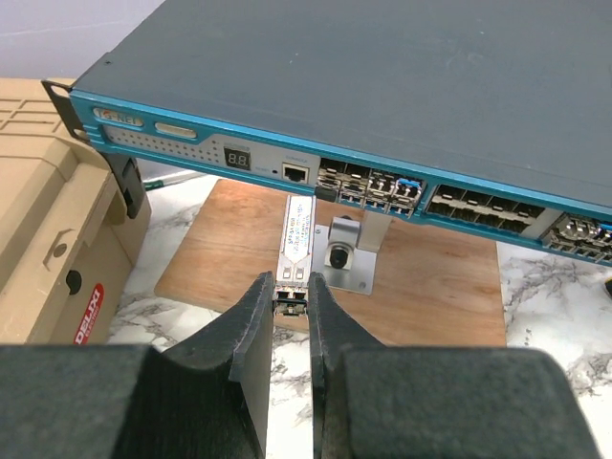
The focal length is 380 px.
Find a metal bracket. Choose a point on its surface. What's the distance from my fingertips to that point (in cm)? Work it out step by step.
Where the fingertips would meet: pixel (292, 281), depth ~ 14.9 cm
Metal bracket: pixel (347, 246), depth ~ 46.7 cm
Ahead = object depth - fingertip depth = 46.7 - 14.9 = 31.8 cm
Right of the fingertips ~ 5.4 cm
Down from the fingertips ~ -0.4 cm
Total distance = sqrt(ahead**2 + right**2 + down**2) = sqrt(31.8**2 + 5.4**2 + (-0.4)**2) = 32.3 cm
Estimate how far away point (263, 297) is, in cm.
11.5
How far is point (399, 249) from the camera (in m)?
0.533
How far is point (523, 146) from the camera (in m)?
0.212
